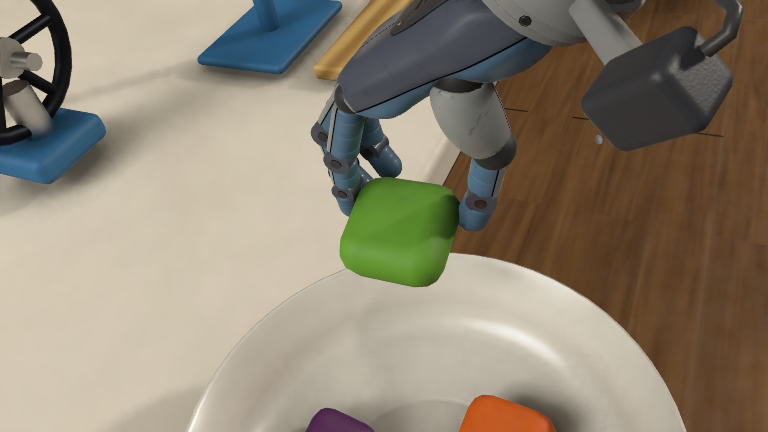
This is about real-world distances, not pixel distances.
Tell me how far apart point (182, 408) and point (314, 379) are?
0.326 feet

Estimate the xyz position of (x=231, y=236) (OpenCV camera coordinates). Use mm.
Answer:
(-132, 18, 554)

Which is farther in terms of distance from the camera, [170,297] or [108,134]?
[108,134]

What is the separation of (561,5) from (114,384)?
0.409 metres

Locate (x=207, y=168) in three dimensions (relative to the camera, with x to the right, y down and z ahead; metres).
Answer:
(-0.173, -0.046, 0.628)

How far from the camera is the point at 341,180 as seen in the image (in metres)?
0.302

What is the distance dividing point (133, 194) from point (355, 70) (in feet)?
1.414

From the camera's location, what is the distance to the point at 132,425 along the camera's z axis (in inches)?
17.11

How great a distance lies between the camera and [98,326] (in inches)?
19.78

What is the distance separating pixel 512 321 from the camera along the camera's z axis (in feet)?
1.351

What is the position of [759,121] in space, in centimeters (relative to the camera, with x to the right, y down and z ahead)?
(99.8, -25.1, 170.4)

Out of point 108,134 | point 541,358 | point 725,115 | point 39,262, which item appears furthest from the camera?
point 725,115

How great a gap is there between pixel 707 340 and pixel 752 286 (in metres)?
0.180

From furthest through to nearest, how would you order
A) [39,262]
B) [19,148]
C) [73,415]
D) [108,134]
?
[108,134], [19,148], [39,262], [73,415]

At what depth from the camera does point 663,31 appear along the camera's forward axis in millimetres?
2078

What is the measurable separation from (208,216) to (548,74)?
1.634 meters

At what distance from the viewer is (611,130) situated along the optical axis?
0.487ft

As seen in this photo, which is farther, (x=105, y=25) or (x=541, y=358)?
(x=105, y=25)

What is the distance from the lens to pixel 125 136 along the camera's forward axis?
2.262ft

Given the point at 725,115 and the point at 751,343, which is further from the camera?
the point at 725,115

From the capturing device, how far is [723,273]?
1378mm

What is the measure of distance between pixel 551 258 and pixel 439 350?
111.1 cm

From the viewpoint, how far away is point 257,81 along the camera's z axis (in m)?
0.731
